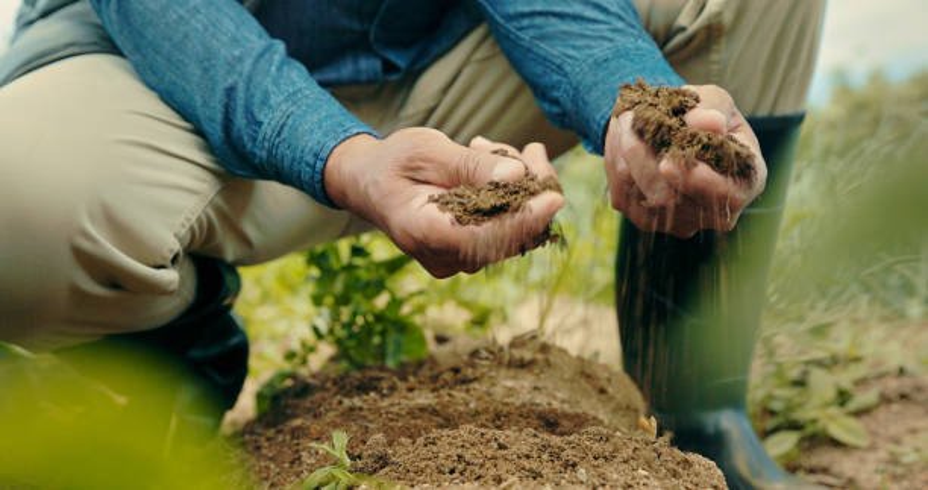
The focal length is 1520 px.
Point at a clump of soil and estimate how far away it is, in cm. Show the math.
Position in the image: (678, 134)
Opposite edges: (620, 91), (754, 176)
Size in the image = √((754 − 620)² + (176 − 91)²) = 159 px
Actual size ≈ 10.9 cm
Distance = focal length × actual size / size in the image = 1520 × 10.9 / 159 = 104.2 cm
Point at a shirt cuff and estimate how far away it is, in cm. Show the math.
Position in the image: (608, 84)
Opposite edges: (572, 125), (655, 46)
Size in the image = √((655 − 572)² + (125 − 46)²) = 115 px
Actual size ≈ 9.3 cm
Distance = focal length × actual size / size in the image = 1520 × 9.3 / 115 = 122.9 cm
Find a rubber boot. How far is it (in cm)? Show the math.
Position in the image: (181, 355)
Opposite edges: (114, 390), (240, 325)
Size in the image = √((240 − 114)² + (390 − 325)²) = 142 px
Actual size ≈ 13.2 cm
Distance = focal length × actual size / size in the image = 1520 × 13.2 / 142 = 141.3 cm
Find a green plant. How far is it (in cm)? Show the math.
Position in the image: (364, 307)
Opposite edges: (323, 246), (402, 363)
Size in the image = √((402 − 323)² + (363 − 246)²) = 141 px
Actual size ≈ 14.4 cm
Distance = focal length × actual size / size in the image = 1520 × 14.4 / 141 = 155.2 cm
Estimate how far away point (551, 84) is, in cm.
129.3
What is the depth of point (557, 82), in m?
1.283
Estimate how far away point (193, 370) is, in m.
1.417
